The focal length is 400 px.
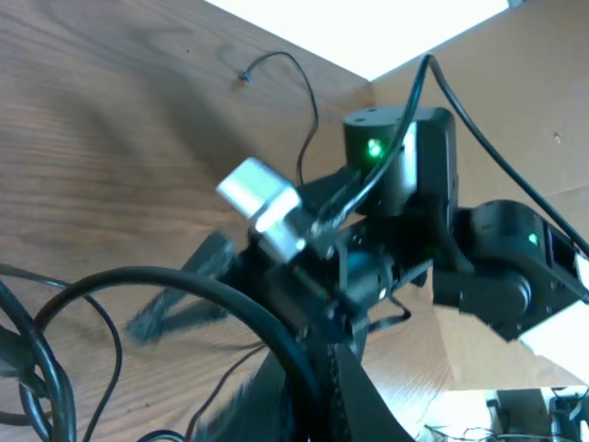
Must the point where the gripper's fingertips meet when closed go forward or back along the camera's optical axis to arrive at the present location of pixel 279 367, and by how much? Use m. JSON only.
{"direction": "back", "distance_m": 0.021}

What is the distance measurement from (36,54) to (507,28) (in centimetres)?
85.7

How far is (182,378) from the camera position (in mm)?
414

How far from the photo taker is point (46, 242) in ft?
1.144

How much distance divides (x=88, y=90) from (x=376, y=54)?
2.218ft

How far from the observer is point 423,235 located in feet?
0.879

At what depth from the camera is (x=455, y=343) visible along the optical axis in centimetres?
96.3

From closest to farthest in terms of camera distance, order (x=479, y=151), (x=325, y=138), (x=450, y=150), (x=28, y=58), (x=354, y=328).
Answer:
(x=354, y=328)
(x=450, y=150)
(x=28, y=58)
(x=325, y=138)
(x=479, y=151)

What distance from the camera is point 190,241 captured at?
46.9 centimetres

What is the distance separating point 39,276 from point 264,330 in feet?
1.083

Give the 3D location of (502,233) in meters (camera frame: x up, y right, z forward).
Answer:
(-0.008, 0.127, 0.238)

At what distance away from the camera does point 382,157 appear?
0.744 ft

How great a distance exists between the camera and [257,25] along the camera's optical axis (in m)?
0.696

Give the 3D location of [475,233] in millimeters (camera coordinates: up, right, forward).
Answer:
(-8, 115, 248)

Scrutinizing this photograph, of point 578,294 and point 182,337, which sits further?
point 182,337

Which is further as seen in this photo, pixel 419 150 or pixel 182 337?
pixel 182 337

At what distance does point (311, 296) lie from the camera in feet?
0.724

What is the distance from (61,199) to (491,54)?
33.96 inches

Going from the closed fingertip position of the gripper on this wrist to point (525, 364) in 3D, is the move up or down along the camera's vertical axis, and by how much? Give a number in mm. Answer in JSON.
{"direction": "down", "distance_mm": 290}

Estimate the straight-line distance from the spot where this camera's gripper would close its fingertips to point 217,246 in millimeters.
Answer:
163

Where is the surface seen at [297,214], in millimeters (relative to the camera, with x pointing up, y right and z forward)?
(3, 2, 186)

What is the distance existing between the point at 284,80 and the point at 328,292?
0.575 m

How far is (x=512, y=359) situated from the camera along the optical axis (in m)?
0.890

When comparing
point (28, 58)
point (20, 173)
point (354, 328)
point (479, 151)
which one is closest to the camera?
point (354, 328)

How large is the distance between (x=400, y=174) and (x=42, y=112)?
0.335m

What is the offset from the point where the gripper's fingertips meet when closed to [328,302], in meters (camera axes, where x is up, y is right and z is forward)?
(-0.011, 0.016, 0.123)

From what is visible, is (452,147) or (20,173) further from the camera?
(20,173)
